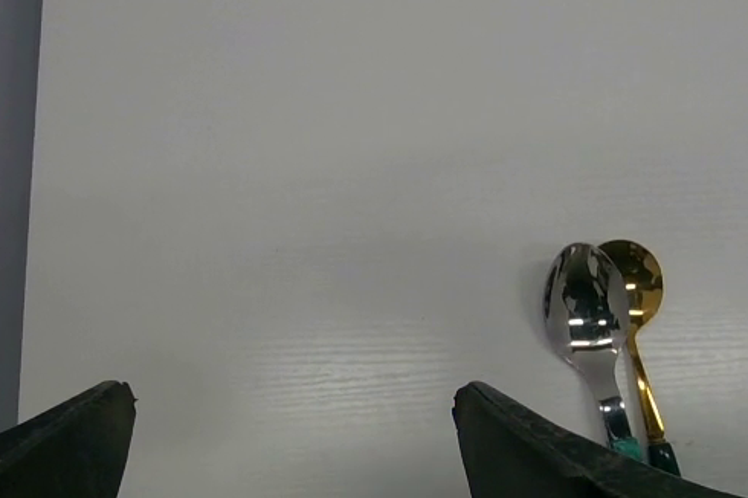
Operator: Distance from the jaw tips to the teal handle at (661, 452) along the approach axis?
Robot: 4.8 centimetres
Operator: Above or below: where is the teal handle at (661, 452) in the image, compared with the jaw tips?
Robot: below
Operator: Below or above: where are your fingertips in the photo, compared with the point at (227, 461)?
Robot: above
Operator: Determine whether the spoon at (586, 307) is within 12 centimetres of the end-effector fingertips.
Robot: no
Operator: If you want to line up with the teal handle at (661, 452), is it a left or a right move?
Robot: right
